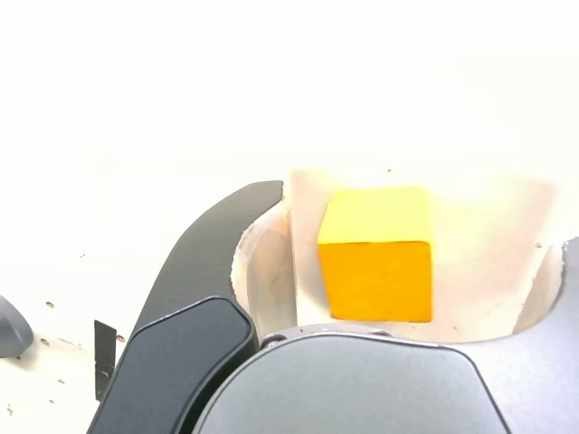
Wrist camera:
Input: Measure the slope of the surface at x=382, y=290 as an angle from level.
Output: 1 degree.
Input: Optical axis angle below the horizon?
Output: 55 degrees.
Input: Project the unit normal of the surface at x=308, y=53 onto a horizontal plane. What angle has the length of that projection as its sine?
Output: 0 degrees.
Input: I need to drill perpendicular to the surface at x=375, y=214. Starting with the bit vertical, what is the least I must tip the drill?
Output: 88 degrees.
